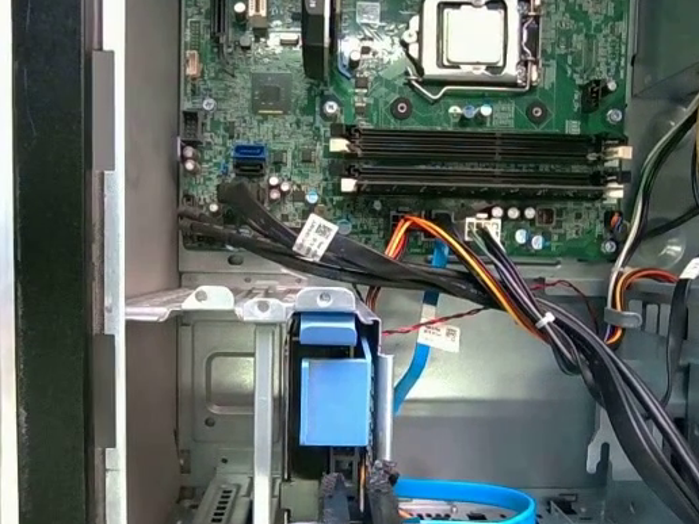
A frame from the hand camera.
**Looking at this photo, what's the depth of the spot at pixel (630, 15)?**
~31.0 centimetres

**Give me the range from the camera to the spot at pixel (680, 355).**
~25.6 centimetres

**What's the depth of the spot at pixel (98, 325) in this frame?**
~14.2 centimetres

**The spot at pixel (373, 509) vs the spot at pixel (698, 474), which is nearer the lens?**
The spot at pixel (373, 509)

